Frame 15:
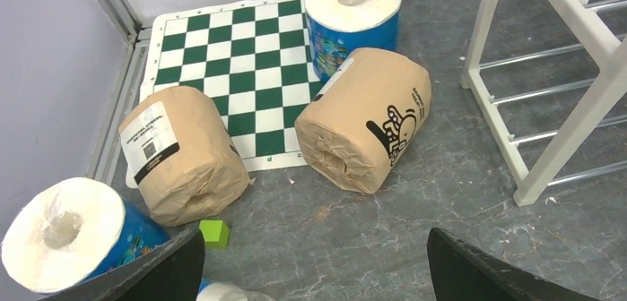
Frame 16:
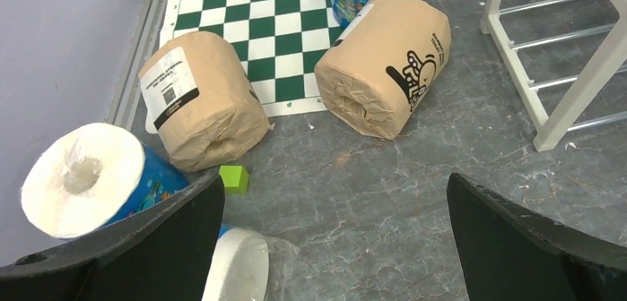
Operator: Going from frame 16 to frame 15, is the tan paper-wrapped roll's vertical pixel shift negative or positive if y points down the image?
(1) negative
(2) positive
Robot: 2
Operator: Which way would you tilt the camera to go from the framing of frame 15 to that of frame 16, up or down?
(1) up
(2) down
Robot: 2
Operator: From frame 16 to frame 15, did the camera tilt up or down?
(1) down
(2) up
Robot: 2
